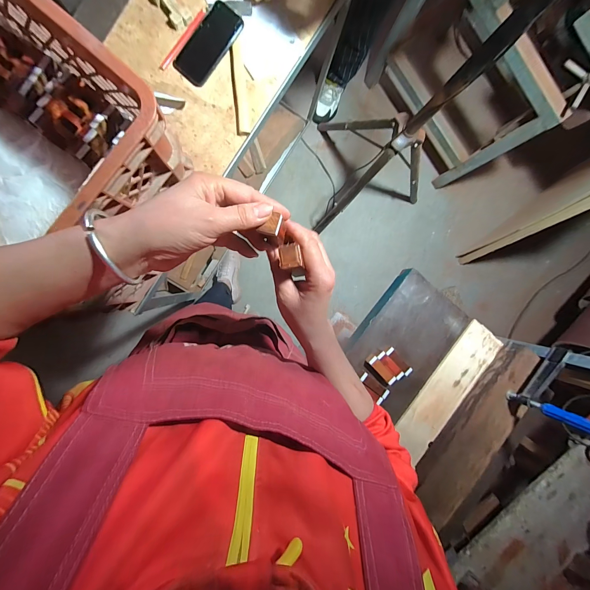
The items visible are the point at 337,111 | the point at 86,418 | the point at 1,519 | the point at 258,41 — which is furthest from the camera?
the point at 337,111

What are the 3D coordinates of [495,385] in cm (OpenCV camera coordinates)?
(48.9, 22.2, 69.9)

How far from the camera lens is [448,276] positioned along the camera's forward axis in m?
1.546

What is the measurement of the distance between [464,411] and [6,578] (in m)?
0.786

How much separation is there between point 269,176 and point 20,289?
1.199m

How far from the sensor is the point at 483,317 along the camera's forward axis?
1601mm

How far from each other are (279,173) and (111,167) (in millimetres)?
1204

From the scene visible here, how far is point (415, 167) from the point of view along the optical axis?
114.6 centimetres

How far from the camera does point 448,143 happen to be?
1.241 m

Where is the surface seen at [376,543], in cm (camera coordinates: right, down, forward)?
(6.3, 19.2, 22.1)

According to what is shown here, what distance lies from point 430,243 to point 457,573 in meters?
1.335

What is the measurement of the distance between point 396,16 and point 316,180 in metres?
0.672

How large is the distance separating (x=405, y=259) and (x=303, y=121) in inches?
33.15

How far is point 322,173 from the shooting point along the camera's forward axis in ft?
4.688

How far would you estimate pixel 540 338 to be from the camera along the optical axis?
166.5cm

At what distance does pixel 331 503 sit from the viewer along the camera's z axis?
0.227 meters

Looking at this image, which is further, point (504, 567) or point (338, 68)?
point (338, 68)

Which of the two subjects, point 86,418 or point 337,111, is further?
point 337,111

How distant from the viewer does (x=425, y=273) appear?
154.5 centimetres

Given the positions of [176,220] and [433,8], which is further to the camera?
[433,8]

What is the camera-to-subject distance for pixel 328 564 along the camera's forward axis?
0.187 m

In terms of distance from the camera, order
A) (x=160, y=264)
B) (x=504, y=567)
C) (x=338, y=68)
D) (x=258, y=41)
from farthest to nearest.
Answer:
(x=338, y=68) > (x=504, y=567) > (x=258, y=41) > (x=160, y=264)

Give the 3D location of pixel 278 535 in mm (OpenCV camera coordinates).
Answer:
(-11, 153, 183)
